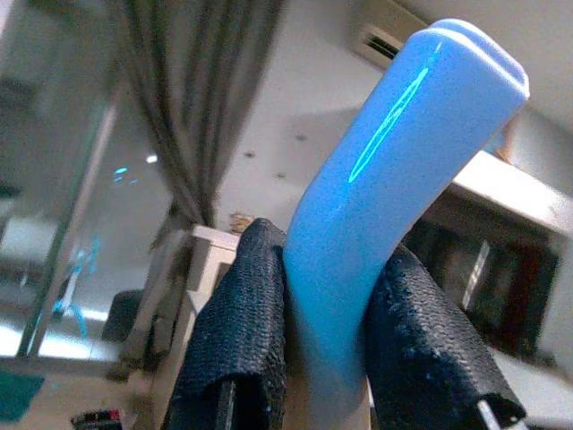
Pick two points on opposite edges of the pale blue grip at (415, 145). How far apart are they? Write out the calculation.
True size: about 7.1 cm
Edges: (301, 340), (482, 33)
Size in pixels = sqrt((482 - 301)^2 + (340 - 33)^2) = 356 px
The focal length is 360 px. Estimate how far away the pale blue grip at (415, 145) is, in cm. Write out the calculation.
Depth = focal length * true size / size in pixels = 360 * 7.1 / 356 = 7.2 cm
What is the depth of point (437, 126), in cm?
6.7
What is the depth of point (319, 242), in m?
0.071
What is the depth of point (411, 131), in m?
0.067
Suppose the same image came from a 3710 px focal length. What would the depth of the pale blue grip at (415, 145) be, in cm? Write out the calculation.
Depth = focal length * true size / size in pixels = 3710 * 7.1 / 356 = 74.0 cm
